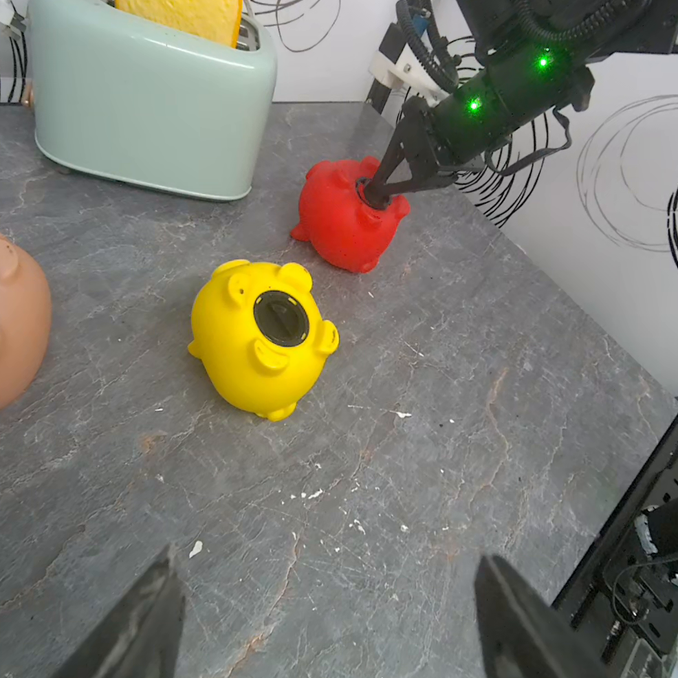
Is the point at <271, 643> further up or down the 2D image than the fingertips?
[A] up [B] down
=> B
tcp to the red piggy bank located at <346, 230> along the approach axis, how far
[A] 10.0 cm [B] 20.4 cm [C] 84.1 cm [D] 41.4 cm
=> D
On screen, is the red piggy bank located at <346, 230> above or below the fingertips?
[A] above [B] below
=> A
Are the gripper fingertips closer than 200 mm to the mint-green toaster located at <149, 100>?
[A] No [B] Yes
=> A
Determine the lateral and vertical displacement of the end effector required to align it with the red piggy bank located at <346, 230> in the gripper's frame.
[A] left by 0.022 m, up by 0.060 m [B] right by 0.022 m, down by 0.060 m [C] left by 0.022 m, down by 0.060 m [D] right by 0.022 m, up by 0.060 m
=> B
